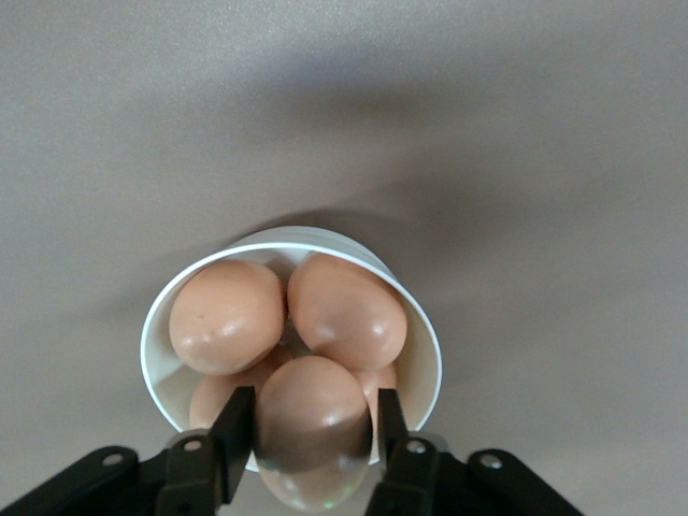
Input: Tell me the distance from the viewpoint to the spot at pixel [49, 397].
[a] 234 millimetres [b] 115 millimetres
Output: [a]
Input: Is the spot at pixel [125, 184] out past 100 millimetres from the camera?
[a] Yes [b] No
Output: [a]
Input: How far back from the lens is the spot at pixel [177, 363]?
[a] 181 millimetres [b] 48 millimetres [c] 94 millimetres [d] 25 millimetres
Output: [a]
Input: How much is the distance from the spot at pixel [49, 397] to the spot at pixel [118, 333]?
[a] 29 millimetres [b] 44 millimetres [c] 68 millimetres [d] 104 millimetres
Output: [c]
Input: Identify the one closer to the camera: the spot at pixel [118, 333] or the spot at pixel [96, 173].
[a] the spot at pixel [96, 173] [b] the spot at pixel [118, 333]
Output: [a]
